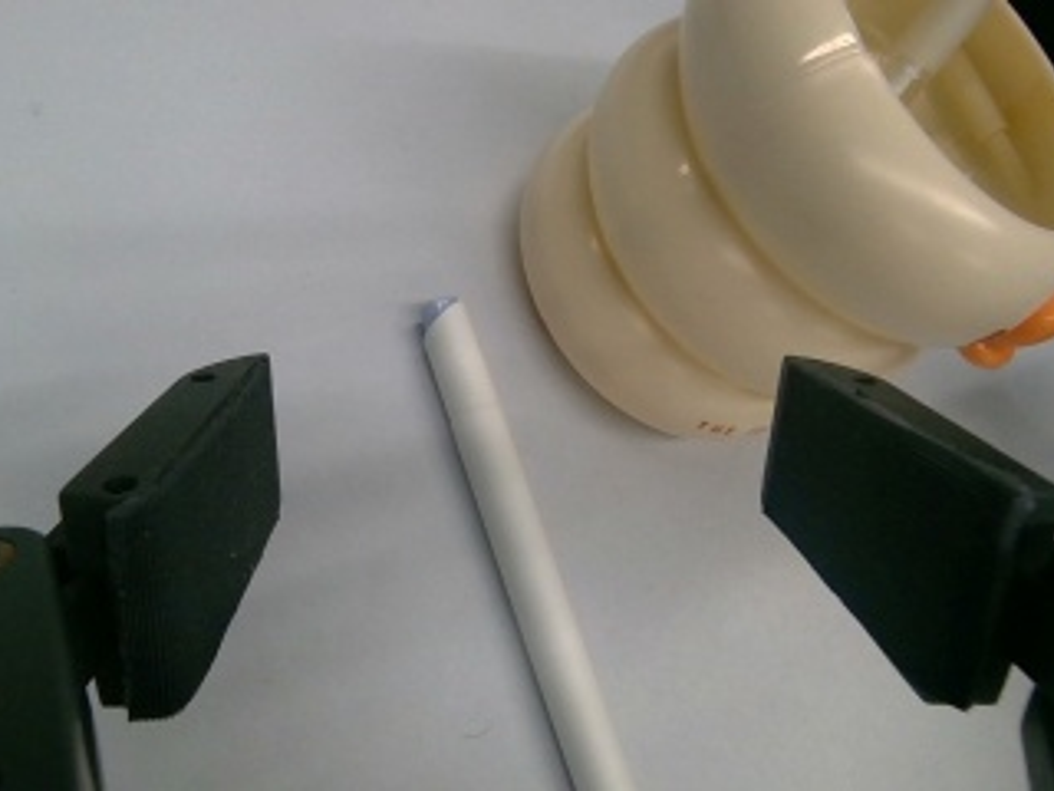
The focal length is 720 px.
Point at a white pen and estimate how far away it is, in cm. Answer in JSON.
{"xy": [515, 545], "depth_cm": 15.9}
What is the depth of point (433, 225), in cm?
18.9
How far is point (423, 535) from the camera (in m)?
0.158
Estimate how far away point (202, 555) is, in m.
0.080
